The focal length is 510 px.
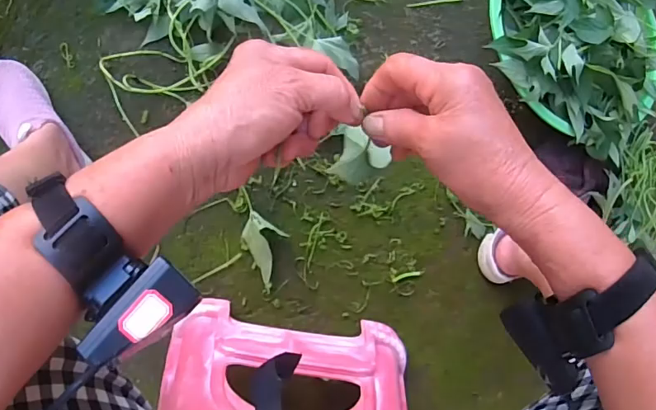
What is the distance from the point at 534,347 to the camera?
314 mm

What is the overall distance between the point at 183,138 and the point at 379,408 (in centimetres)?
42.8

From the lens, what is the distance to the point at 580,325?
263 millimetres

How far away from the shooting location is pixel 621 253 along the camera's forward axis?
10.17 inches

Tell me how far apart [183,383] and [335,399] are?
12.77 inches

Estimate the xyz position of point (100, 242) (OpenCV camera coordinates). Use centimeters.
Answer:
(-11.0, 1.6, 23.1)

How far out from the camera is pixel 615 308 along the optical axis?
0.248 meters

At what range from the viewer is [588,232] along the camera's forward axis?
259mm

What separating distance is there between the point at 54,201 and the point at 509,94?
646 mm

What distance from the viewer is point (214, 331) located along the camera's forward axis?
64.5 cm

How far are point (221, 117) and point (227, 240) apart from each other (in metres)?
0.463

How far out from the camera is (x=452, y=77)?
28.0 centimetres

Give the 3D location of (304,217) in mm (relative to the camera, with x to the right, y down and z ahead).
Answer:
(-32, 18, 715)

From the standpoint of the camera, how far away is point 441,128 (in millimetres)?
282

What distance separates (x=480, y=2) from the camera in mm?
680

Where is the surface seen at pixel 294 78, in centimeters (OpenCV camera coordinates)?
(-1.7, -7.4, 29.1)

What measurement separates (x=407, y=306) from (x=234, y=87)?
0.545m

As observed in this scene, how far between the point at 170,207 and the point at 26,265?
85 millimetres
